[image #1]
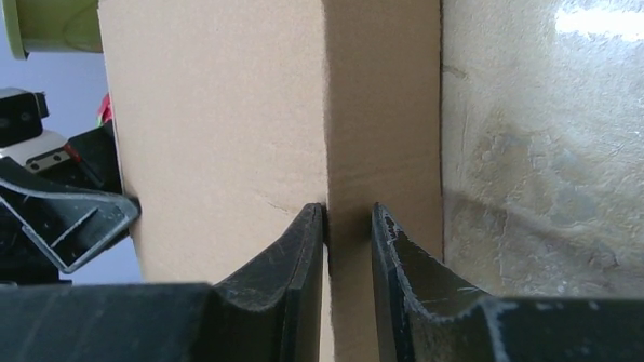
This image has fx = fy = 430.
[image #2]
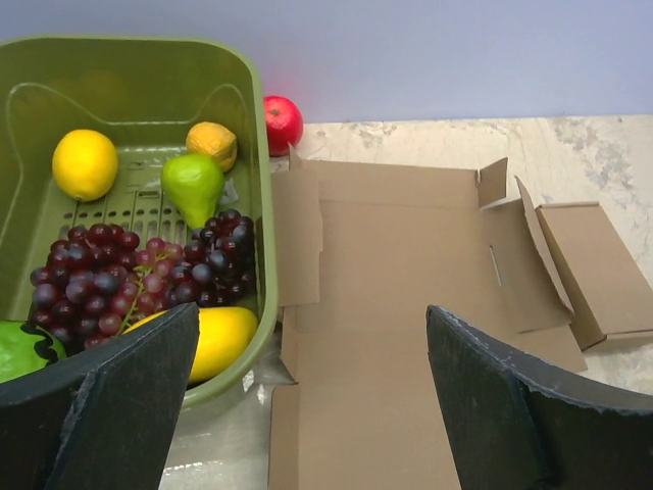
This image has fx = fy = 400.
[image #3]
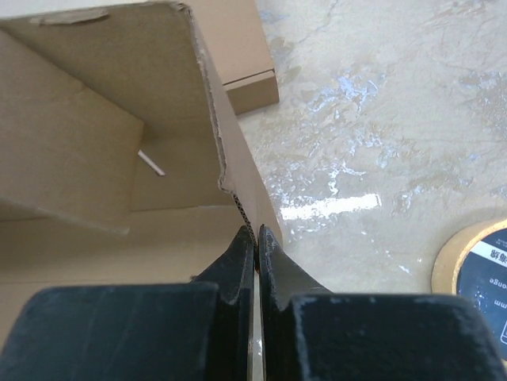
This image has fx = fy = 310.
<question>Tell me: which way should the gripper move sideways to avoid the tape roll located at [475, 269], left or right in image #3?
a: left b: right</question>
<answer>a</answer>
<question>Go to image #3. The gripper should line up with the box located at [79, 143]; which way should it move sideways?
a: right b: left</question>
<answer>b</answer>
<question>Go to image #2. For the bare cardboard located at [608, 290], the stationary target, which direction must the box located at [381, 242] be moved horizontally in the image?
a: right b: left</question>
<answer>a</answer>
